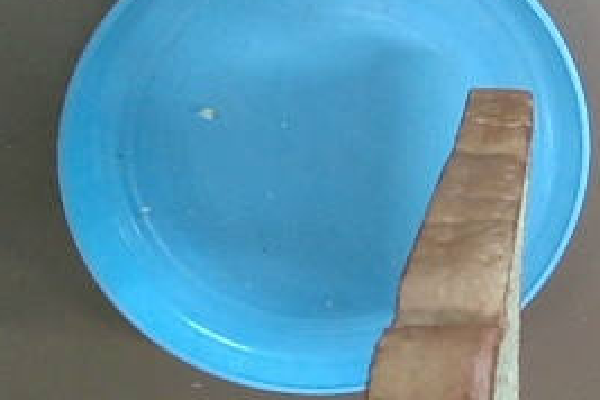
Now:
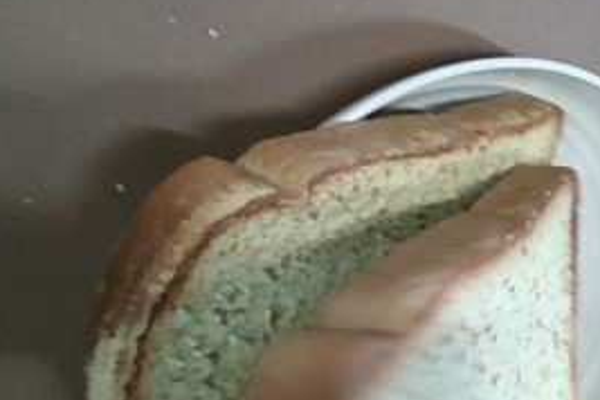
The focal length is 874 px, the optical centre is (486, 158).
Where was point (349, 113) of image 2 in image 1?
out of view
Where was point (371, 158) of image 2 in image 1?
out of view
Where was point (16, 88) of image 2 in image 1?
out of view
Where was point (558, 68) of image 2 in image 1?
out of view
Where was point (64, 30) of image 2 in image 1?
out of view
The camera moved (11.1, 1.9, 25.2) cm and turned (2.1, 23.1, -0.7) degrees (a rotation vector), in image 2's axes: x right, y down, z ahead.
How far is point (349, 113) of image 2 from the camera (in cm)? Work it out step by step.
In image 1: out of view, so can't triangulate
Estimated depth ≈ 22.5 cm
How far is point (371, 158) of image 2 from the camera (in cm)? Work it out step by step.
In image 1: out of view, so can't triangulate
Estimated depth ≈ 21.2 cm
